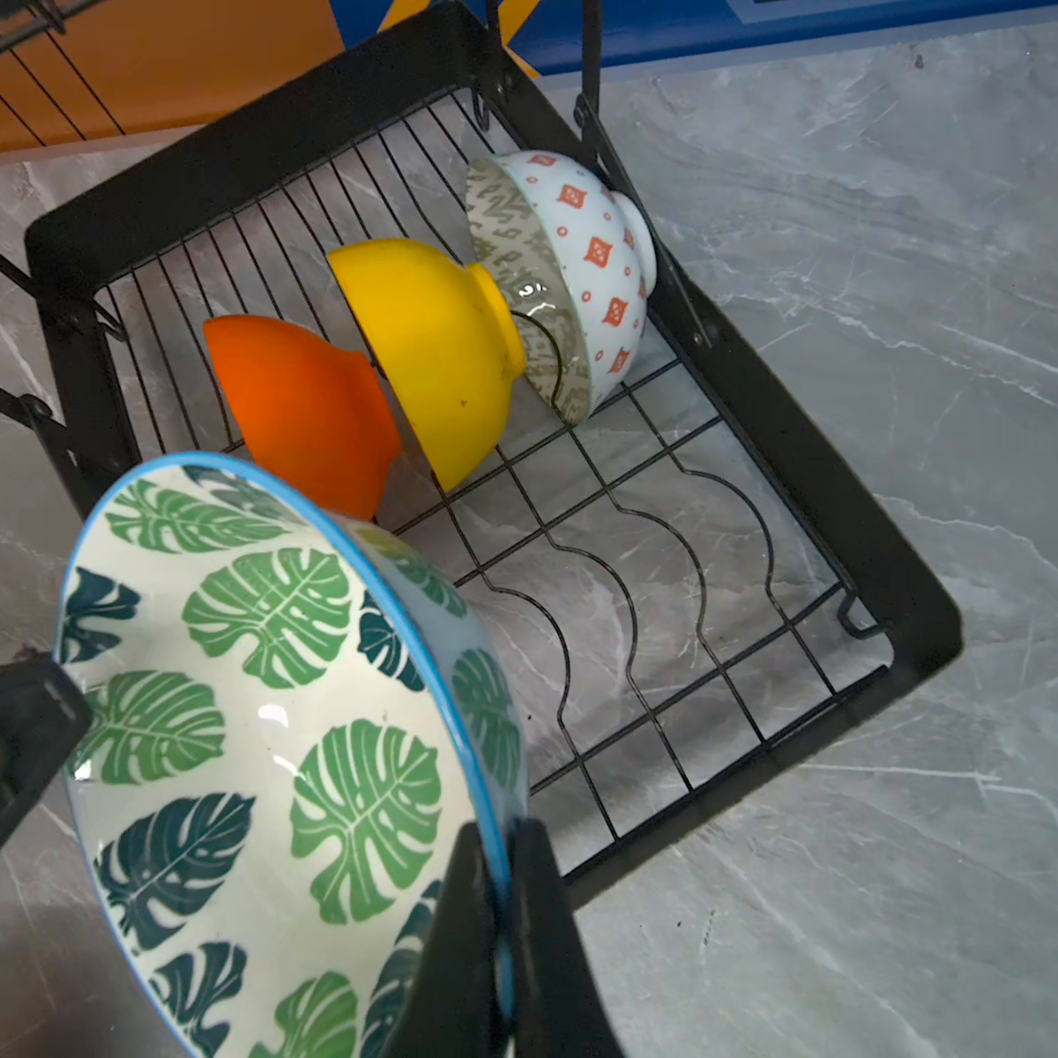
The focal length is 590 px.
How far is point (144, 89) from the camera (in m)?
0.450
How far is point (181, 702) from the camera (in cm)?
15.1
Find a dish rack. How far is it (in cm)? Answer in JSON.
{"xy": [713, 607], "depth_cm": 28.5}
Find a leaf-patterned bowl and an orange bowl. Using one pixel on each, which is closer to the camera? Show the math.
Leaf-patterned bowl: at (302, 740), depth ≈ 16.1 cm
Orange bowl: at (302, 391), depth ≈ 22.6 cm
Depths: 16.1 < 22.6
Closer: leaf-patterned bowl
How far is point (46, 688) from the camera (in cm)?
11.4
